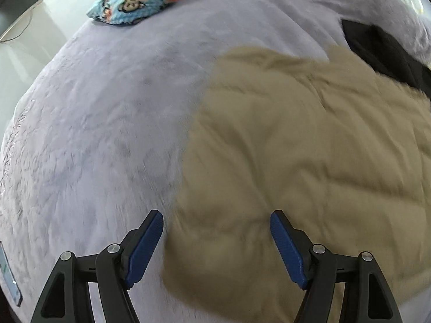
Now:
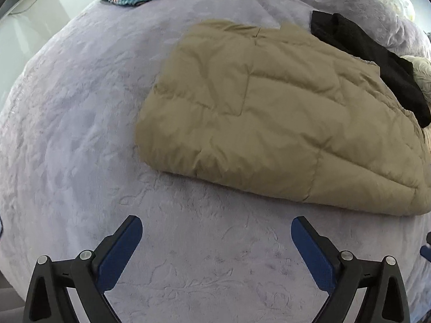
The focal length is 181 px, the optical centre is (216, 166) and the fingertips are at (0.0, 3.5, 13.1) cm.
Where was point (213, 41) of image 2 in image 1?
[263, 101]
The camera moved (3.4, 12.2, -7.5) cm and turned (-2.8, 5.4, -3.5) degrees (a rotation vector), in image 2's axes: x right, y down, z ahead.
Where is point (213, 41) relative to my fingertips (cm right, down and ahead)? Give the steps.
Match in image 1: (263, 101)
Lens distortion: too large to triangulate
Depth by eye: about 22.8 cm
Right of the camera: about -0.5 cm
Down from the camera: about -19.1 cm
Offset = (right, down, depth) - fingertips = (-0.5, -19.1, 22.8) - (0.0, 3.5, 13.1) = (-0.5, -22.6, 9.7) cm
Between the fingers? no
